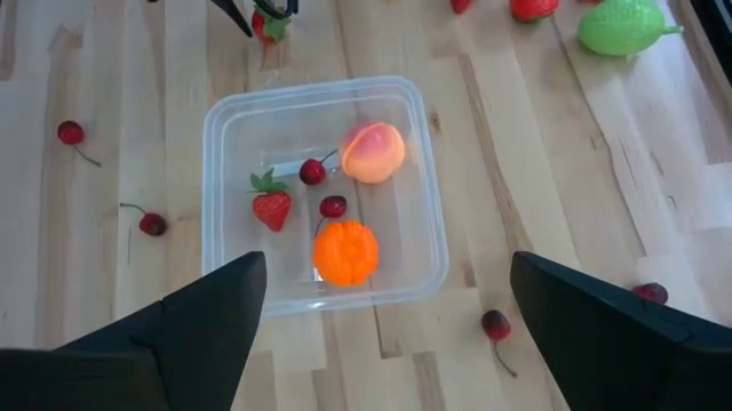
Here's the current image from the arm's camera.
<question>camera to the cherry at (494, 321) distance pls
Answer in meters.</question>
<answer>0.284 m</answer>
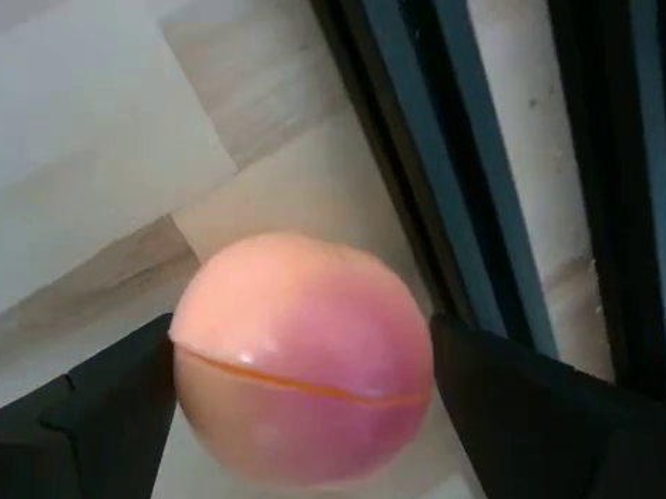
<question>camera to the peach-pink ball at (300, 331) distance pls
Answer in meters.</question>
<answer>0.080 m</answer>
